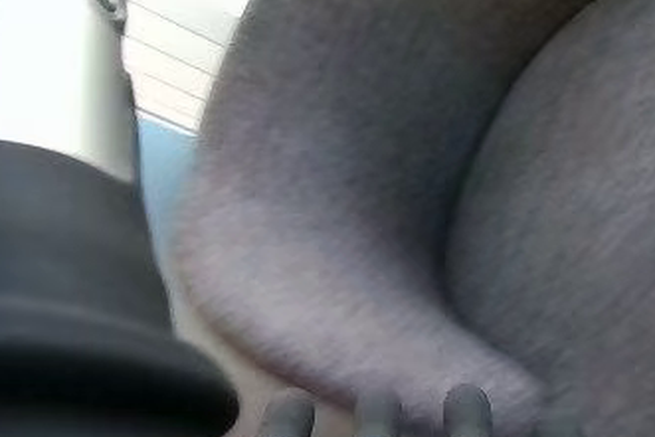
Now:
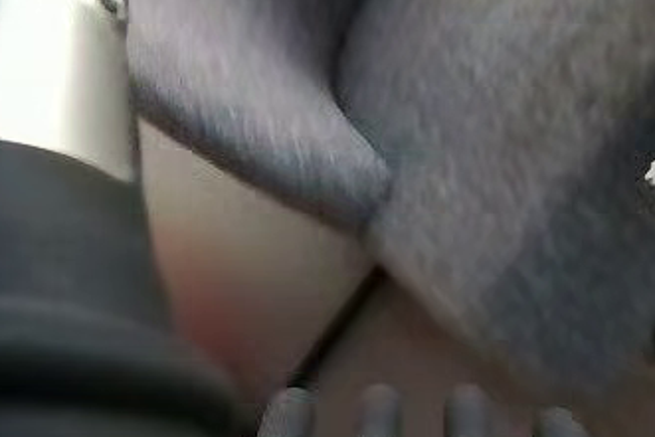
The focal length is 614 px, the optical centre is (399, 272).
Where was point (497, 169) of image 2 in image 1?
out of view
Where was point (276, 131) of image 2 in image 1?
[435, 381]
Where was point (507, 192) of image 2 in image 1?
out of view
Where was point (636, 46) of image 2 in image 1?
out of view
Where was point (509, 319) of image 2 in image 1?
out of view
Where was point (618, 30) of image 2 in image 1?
out of view
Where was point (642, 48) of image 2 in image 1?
out of view
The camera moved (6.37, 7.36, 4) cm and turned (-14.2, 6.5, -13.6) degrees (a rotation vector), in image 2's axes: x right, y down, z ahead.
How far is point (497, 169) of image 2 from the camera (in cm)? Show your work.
Same point in image 1: out of view, so can't triangulate
Depth by eye ~ 43.1 cm
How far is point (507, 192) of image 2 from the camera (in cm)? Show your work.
Same point in image 1: out of view, so can't triangulate
Depth by eye ~ 41.6 cm
